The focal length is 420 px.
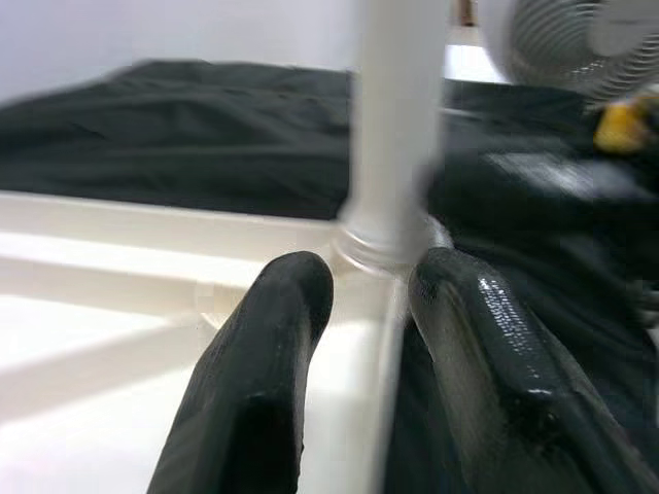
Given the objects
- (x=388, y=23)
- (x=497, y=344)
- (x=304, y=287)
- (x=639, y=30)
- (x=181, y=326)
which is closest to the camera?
(x=497, y=344)

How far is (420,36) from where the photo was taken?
0.147 metres

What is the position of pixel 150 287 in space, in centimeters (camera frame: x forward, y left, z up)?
(21.1, 9.3, -2.2)

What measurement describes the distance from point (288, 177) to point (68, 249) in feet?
0.458

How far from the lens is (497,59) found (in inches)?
20.48

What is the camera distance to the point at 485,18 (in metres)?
0.519

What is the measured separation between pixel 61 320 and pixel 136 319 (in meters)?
0.038

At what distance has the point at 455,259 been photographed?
0.273 feet

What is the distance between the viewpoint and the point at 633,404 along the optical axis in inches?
6.76

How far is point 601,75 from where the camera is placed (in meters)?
0.491

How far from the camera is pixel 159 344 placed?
18.9cm

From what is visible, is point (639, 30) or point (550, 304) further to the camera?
point (639, 30)

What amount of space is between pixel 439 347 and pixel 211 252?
0.170 meters

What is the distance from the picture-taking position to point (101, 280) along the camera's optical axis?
216mm

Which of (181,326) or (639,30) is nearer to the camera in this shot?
(181,326)

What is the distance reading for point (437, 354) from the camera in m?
0.082

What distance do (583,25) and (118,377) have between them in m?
0.531

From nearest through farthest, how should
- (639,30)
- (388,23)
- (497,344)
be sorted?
(497,344) < (388,23) < (639,30)

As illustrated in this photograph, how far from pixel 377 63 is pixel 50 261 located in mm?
198

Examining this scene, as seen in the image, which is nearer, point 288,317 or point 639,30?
point 288,317

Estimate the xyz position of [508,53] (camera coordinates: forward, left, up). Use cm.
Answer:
(49.7, -20.6, 22.9)

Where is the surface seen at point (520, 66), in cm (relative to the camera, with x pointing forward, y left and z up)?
(49.2, -21.9, 21.1)

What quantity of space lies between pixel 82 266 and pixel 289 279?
18.8 centimetres
